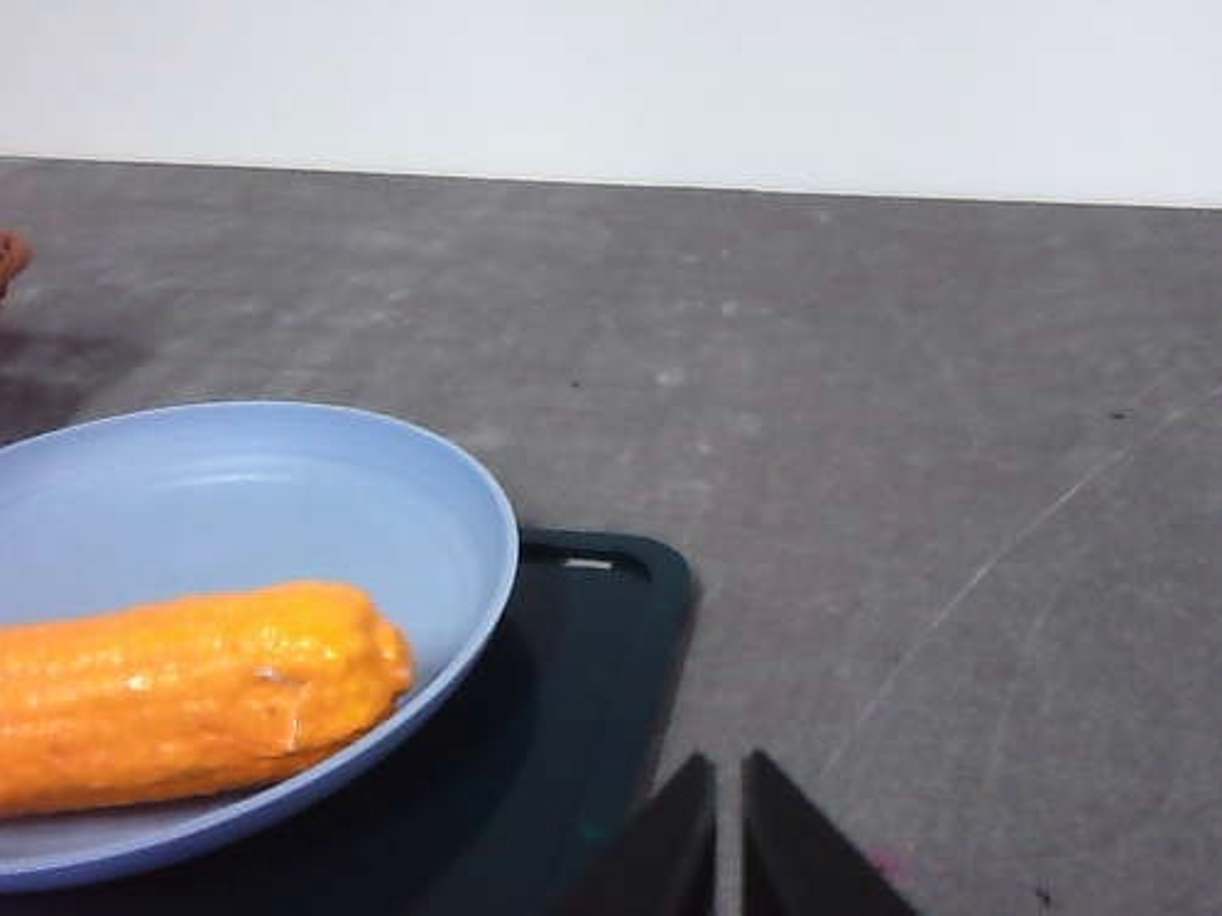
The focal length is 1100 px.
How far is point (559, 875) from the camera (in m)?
0.255
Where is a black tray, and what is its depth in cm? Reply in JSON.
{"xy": [405, 878], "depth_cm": 25.4}
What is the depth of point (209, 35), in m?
0.704
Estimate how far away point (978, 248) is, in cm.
63.3
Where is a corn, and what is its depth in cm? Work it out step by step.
Pixel: (204, 694)
Opposite edges: (148, 606), (173, 796)
Size in the image = √((173 - 148)² + (796 - 606)²) = 192 px
Physical size ≈ 4.5 cm
Distance from the camera = focal length × physical size / size in the image = 1100 × 4.5 / 192 = 25.8 cm
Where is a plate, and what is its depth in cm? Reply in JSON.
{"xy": [111, 513], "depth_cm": 36.5}
